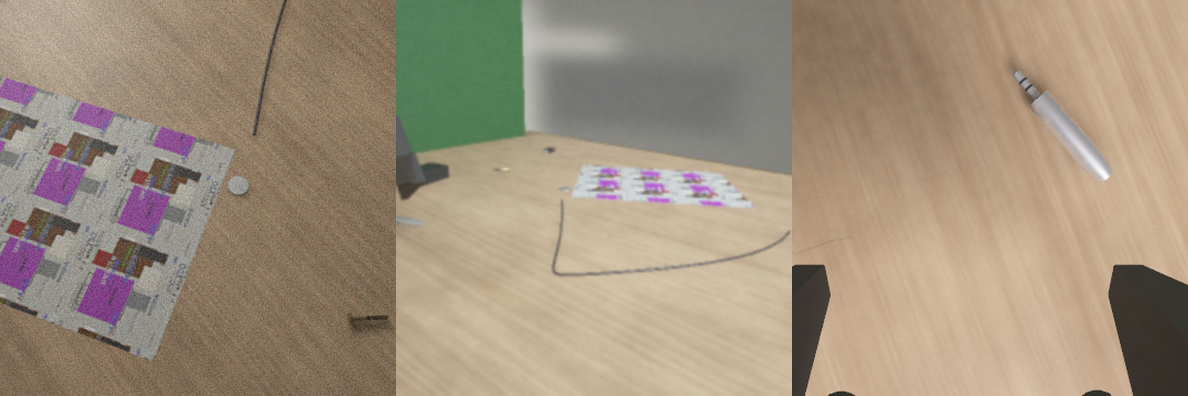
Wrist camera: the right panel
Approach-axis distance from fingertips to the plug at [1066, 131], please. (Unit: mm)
Approximately 69 millimetres.
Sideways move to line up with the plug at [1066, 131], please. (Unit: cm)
It comes to 3.7 centimetres right.
